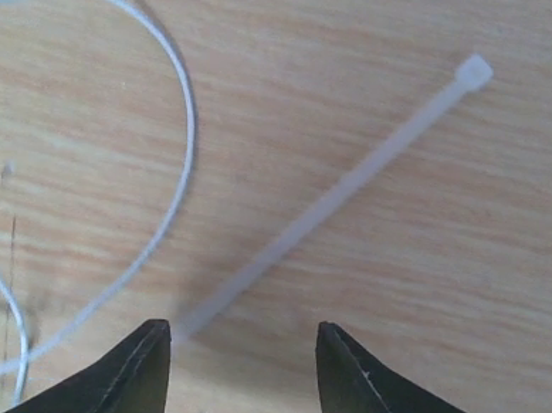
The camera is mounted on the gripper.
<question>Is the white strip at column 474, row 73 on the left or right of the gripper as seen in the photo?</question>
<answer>right</answer>
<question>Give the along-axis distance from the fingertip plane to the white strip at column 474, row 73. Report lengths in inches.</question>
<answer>around 2.2 inches</answer>
